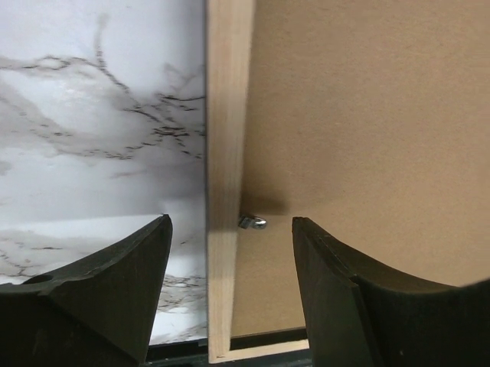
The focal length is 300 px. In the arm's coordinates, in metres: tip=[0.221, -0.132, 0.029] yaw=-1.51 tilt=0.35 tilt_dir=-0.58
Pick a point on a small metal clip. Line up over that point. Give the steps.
Small metal clip: at (247, 221)
Where the gripper would land: (233, 220)
Offset right in the picture ≈ 0.010 m
Offset up in the picture ≈ -0.008 m
Picture right, in the arm's axes = (cos(yaw), sin(yaw)) = (cos(-1.51), sin(-1.51)) = (0.061, -0.998)
Picture up, in the arm's axes = (-sin(yaw), cos(yaw)) = (0.998, 0.061)
Move = offset right × picture right + offset up × picture up = 0.010 × (0.061, -0.998) + (-0.008) × (0.998, 0.061) = (-0.007, -0.010) m
Target = tip + move = (0.221, -0.132) + (-0.007, -0.010) = (0.214, -0.142) m
Length of the move = √((-0.007)² + (-0.010)²) = 0.012 m
Already lined up (within 0.02 m)? 0.012 < 0.02, so yes
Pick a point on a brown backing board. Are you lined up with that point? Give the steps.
Brown backing board: at (368, 141)
Where the gripper would land: (233, 220)
Offset right in the picture ≈ 0.071 m
Offset up in the picture ≈ 0.034 m
Picture right, in the arm's axes = (cos(yaw), sin(yaw)) = (cos(-1.51), sin(-1.51)) = (0.061, -0.998)
Picture up, in the arm's axes = (-sin(yaw), cos(yaw)) = (0.998, 0.061)
Move = offset right × picture right + offset up × picture up = 0.071 × (0.061, -0.998) + 0.034 × (0.998, 0.061) = (0.038, -0.069) m
Target = tip + move = (0.221, -0.132) + (0.038, -0.069) = (0.259, -0.201) m
Length of the move = √(0.038² + (-0.069)²) = 0.079 m
Lined up (within 0.02 m)? 0.079 ≥ 0.02, so no
